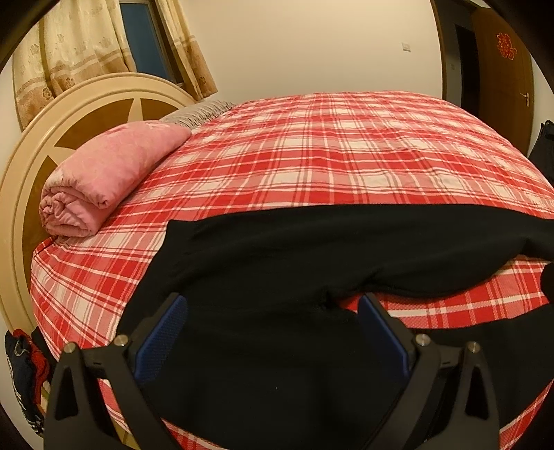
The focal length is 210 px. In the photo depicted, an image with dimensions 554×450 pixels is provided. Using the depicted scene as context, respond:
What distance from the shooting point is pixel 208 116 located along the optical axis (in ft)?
3.221

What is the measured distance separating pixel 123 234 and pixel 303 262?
380mm

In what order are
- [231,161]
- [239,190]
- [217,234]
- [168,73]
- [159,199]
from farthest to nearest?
[168,73] > [231,161] > [159,199] > [239,190] > [217,234]

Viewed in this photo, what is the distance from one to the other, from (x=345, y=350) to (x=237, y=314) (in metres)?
0.105

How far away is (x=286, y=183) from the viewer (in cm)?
37.4

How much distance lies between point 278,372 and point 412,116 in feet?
2.885

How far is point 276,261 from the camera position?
0.789 feet

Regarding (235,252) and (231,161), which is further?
(231,161)

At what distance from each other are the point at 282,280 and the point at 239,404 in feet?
0.438

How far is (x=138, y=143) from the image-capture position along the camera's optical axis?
51.7cm

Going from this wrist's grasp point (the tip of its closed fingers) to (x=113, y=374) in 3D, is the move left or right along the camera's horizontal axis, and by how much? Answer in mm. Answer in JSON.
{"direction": "left", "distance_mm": 53}

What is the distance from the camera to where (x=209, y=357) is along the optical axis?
0.173 metres

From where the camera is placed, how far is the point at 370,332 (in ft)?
0.302

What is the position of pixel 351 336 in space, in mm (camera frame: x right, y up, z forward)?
(69, -87, 159)

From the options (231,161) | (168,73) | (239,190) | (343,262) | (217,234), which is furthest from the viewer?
(168,73)

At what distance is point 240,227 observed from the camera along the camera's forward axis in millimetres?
293

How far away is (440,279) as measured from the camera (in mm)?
173

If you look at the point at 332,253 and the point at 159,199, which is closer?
the point at 332,253

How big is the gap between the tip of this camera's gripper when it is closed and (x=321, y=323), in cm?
7.4

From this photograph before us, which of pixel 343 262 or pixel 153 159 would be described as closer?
pixel 343 262

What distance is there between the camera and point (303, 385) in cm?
14.4

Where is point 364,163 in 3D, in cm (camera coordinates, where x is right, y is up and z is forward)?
(19.4, 14.9, 38.9)

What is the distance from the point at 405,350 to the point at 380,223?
21.7 centimetres

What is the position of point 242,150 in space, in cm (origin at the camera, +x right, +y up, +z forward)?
(-7.6, 23.0, 53.5)

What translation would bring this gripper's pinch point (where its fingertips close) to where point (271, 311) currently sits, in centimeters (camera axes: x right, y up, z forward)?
(0.1, -3.4, 5.6)

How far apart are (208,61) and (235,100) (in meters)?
0.466

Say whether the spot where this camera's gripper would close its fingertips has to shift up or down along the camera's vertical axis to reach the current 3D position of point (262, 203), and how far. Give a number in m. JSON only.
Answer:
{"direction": "up", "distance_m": 0.089}
